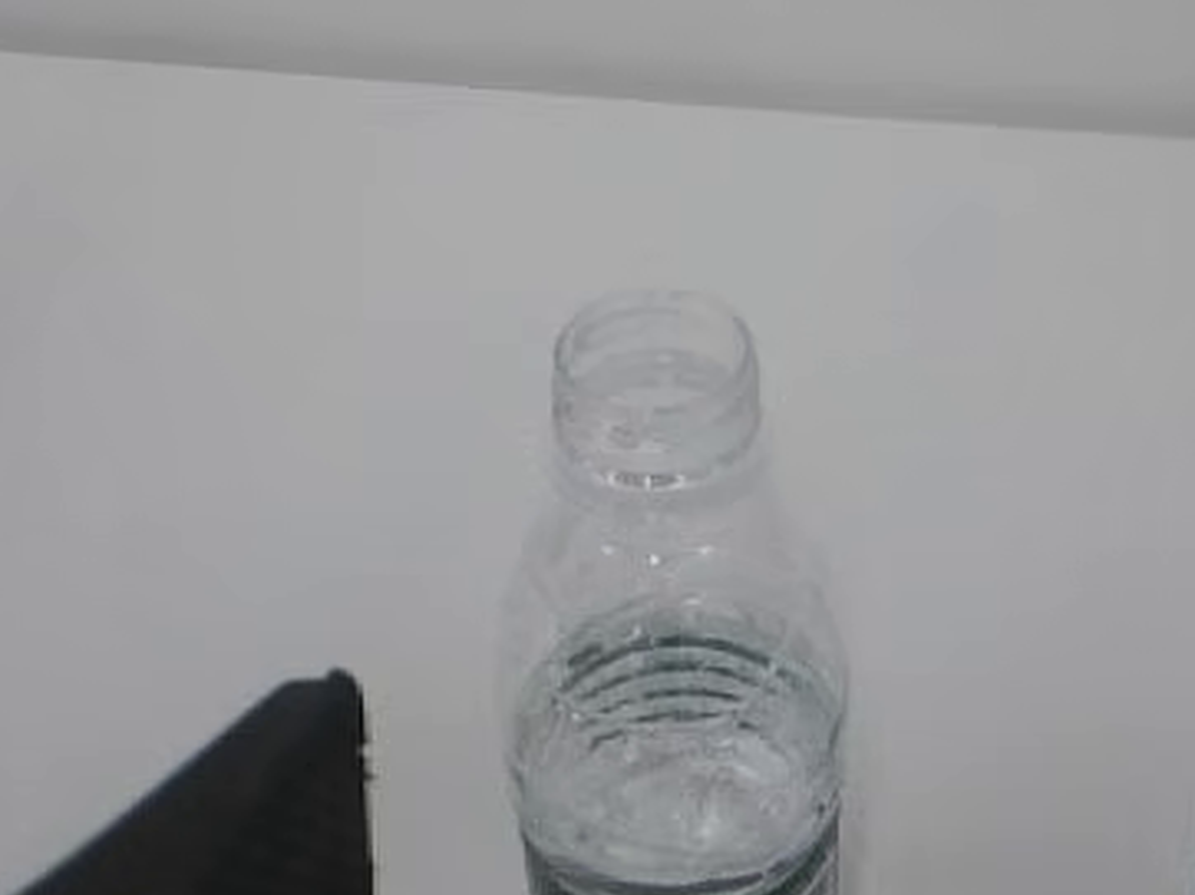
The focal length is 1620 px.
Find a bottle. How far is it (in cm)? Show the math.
Location: (671, 662)
Edges: (510, 712), (841, 677)
Apparent span = sqrt((841 - 510)^2 + (712 - 677)^2) = 333 px
Physical span ≈ 5.5 cm
Depth = focal length * physical span / apparent span = 1620 * 5.5 / 333 = 26.8 cm
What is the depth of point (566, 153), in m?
0.589
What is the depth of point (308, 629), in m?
0.415
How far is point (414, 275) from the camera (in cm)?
53.1
